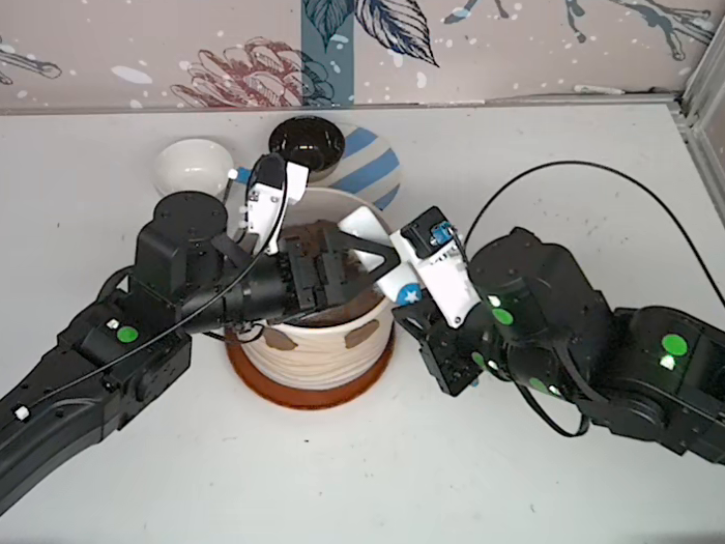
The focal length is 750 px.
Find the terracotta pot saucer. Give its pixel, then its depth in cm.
(277, 394), 90.1 cm
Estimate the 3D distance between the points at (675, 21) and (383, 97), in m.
0.476
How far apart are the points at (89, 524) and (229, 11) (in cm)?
73.0
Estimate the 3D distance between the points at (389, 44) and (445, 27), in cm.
9.2
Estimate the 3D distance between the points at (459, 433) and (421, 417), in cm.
4.8
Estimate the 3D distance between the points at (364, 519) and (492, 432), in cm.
18.7
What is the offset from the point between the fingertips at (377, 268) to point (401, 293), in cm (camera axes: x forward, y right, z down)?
-0.3, 2.2, 2.3
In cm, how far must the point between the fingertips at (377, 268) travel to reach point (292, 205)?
9.8
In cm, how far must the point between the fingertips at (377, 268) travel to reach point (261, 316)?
12.5
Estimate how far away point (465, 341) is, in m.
0.604
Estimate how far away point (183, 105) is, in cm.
126.9
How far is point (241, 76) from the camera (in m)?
1.239
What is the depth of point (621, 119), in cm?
124.6
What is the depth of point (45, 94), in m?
1.258
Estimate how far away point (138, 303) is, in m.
0.594
